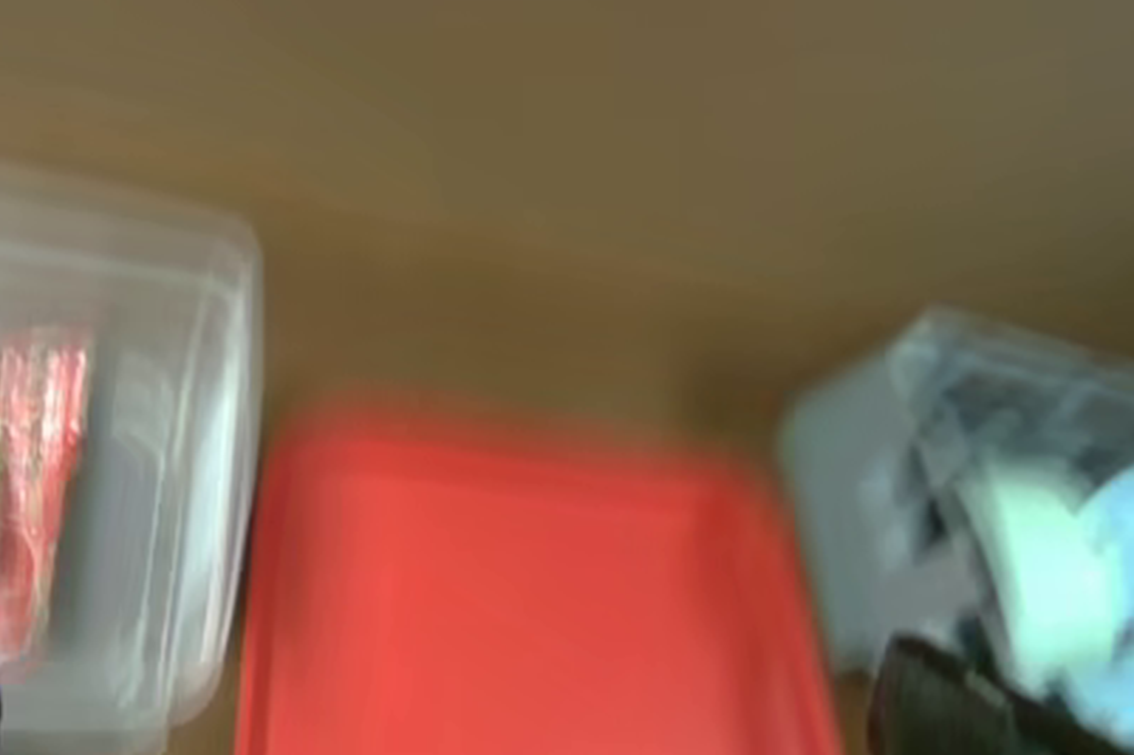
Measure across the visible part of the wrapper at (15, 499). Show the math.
True span ~ 15.0 cm
Edge pixels: (2, 666), (30, 328)
Span in the image = sqrt((30 - 2)**2 + (666 - 328)**2) = 339 px
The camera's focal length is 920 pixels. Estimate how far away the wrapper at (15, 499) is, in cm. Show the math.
Distance from the camera = focal length * true span / span in the image = 920 * 15.0 / 339 = 40.7 cm
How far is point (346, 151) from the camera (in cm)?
55.6
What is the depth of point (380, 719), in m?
0.397
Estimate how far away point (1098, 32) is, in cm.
48.7
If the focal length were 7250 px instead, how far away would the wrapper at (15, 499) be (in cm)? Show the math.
Distance from the camera = focal length * true span / span in the image = 7250 * 15.0 / 339 = 320.8 cm
